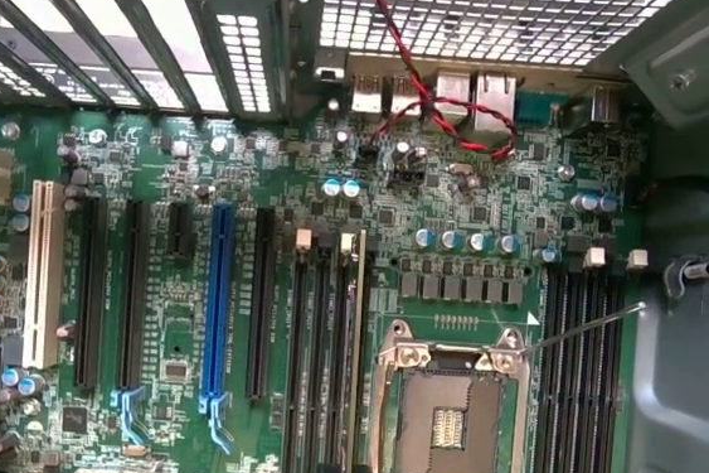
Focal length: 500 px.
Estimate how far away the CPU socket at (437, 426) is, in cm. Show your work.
Physical size ≈ 7.8 cm
Edge pixels: (369, 422), (525, 432)
Size in the image = √((525 - 369)² + (432 - 422)²) = 156 px
Distance = focal length × physical size / size in the image = 500 × 7.8 / 156 = 25.0 cm
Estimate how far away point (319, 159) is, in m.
0.242
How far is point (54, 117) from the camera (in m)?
0.238
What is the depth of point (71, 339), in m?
0.239
